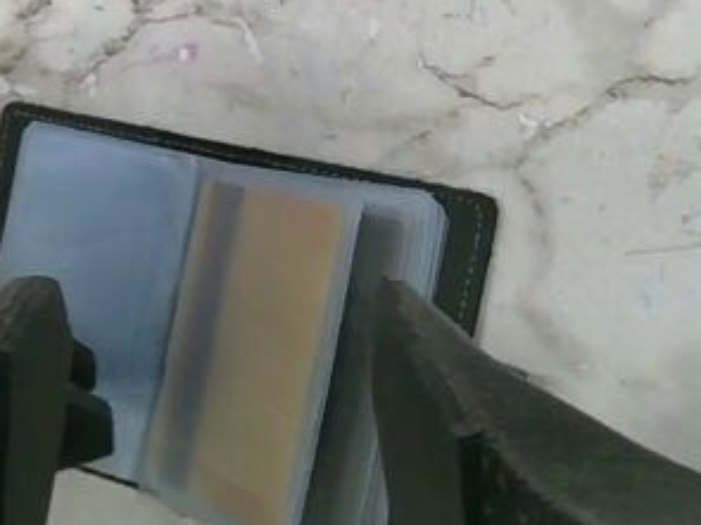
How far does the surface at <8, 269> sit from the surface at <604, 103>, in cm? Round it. approx. 18 centimeters
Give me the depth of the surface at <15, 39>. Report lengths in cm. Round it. approx. 32 centimeters
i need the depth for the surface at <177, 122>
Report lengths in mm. approx. 302 millimeters
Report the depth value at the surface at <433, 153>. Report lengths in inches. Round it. approx. 11 inches
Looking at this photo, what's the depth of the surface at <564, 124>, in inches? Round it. approx. 10 inches
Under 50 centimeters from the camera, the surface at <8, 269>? yes
